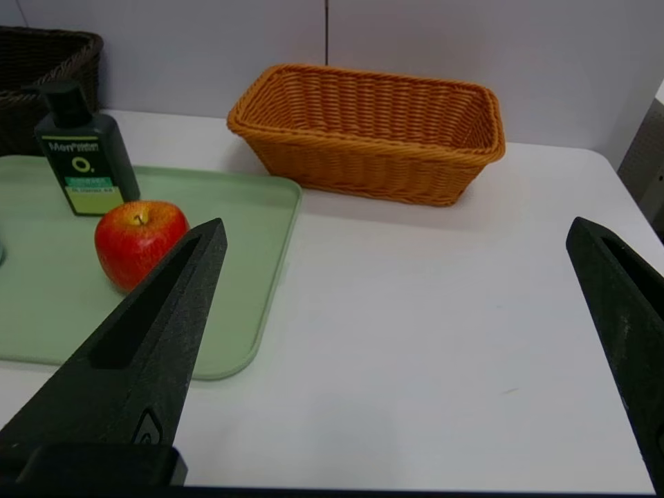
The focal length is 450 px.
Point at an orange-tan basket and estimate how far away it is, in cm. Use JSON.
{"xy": [369, 116], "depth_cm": 60.1}
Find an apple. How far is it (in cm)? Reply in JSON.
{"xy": [142, 227], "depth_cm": 35.7}
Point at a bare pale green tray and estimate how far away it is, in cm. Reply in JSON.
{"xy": [22, 317], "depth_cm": 37.2}
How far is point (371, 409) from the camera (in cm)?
32.7
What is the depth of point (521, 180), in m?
0.566
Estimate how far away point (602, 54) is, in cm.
55.6
